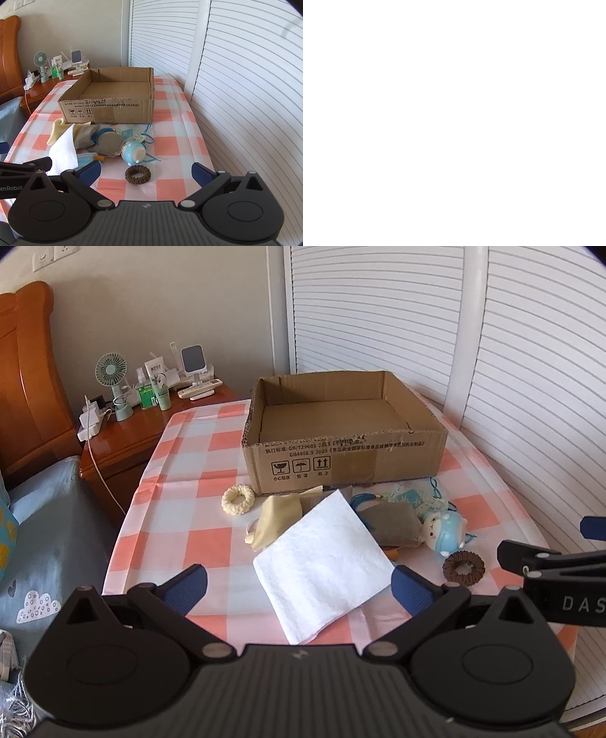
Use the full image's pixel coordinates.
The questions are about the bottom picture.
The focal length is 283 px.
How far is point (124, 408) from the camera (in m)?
0.706
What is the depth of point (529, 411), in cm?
34.6
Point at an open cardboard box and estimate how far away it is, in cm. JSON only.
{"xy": [343, 465], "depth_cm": 33.8}
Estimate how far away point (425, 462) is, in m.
0.343
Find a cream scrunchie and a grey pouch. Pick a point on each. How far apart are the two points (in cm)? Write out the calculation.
Cream scrunchie: pixel (237, 500), depth ≈ 35.9 cm
Grey pouch: pixel (392, 524), depth ≈ 28.9 cm
Offset in the image plane ≈ 18.1 cm
Depth offset = 35.9 − 28.9 = 7.0 cm
Straight-line distance = √(offset in the image plane² + depth offset²) = √(18.1² + 7.0²) = 19.4 cm
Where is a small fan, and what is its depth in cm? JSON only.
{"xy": [112, 377], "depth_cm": 64.0}
